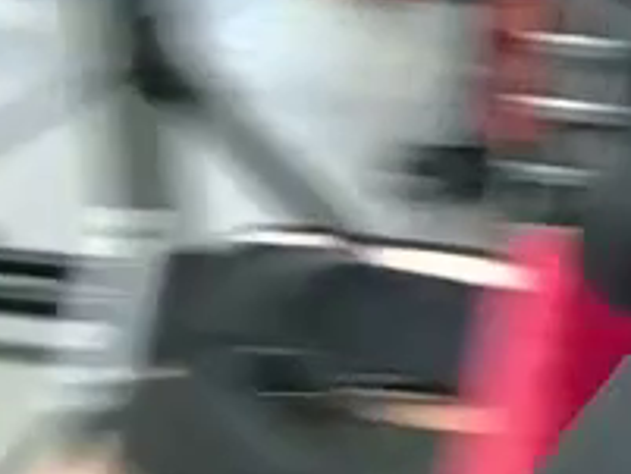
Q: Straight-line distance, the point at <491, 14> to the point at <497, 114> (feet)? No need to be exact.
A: Around 1 foot.
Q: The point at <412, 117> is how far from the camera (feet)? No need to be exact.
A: Around 11 feet.
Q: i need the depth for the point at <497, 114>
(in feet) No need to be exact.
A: Around 9 feet.
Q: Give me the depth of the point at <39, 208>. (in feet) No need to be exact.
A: Around 9 feet.
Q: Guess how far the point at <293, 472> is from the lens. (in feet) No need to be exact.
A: Around 2 feet.
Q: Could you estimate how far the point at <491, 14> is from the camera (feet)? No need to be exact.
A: Around 8 feet.
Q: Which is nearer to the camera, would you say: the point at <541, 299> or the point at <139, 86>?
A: The point at <541, 299>.
